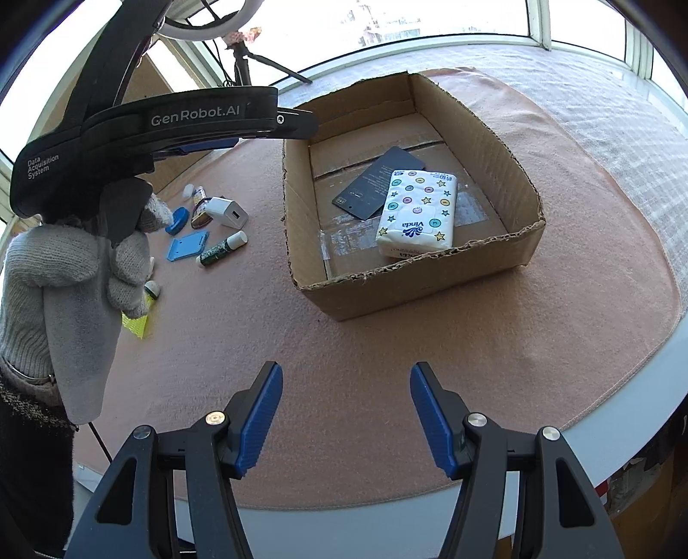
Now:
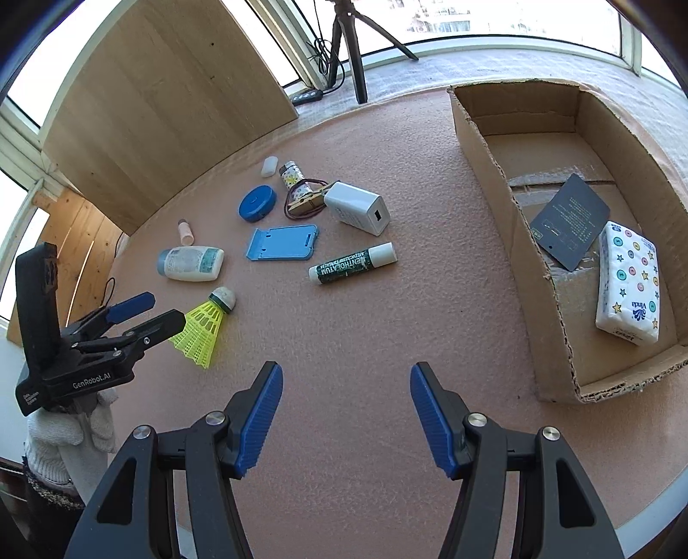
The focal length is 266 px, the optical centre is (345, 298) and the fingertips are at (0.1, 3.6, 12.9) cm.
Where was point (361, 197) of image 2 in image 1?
[222, 204]
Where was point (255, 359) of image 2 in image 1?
[168, 326]
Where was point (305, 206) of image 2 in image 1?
[202, 217]
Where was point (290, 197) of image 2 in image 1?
[195, 212]
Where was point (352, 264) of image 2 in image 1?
[218, 249]
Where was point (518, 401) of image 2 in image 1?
[318, 324]
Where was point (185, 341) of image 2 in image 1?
[130, 322]
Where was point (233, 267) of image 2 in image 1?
[160, 267]
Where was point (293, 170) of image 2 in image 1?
[199, 193]
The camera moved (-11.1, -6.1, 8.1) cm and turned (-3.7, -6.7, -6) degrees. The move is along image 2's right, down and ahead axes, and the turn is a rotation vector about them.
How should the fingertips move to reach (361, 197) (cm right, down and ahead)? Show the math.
Match in image 1: (222, 204)
Lens distortion: too large to triangulate
Depth: about 19.9 cm
Right of the camera: about 1.3 cm
Down from the camera: about -8.0 cm
From the fingertips = (right, down, depth) - fingertips = (1.3, -8.0, 19.9) - (0.1, 3.6, 12.9) = (1.2, -11.6, 7.0) cm
Would the fingertips close on that exact spot? no
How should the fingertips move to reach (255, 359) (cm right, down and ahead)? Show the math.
Match in image 1: (168, 326)
Lens distortion: large, but it has little effect on this depth
Without the rotation = (168, 326) rotated by (3.7, 6.7, 6) degrees = (209, 292)
Shift in y = 292 - 359 = -67 px
Pixels from centre = 292 - 298 = -6 px
Depth = (focal length * move down - pixels from centre * move ahead) / shift = (266 * (-6.1) - (-6) * 8.1) / (-67) = (-1622.6 - (-48.6)) / (-67) = -1574 / (-67) = 23.5 cm
Right of the camera: about -8.4 cm
Down from the camera: about 5.7 cm
From the fingertips = (right, down, depth) - fingertips = (-8.4, 5.7, 23.5) - (0.1, 3.6, 12.9) = (-8.5, 2.1, 10.6) cm
Would the fingertips close on that exact spot? no
